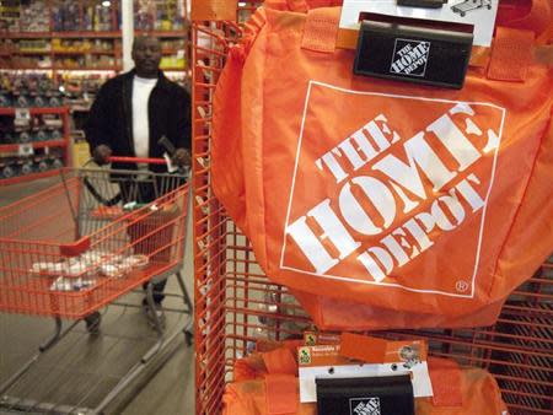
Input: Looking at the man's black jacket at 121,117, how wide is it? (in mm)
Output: Something like 605 mm.
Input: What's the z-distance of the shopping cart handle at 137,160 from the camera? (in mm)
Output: Somewhere near 3850 mm.
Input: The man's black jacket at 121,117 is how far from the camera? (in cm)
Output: 461.5 cm from the camera.
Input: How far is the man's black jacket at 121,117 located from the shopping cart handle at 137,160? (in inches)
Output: roughly 33.6 in
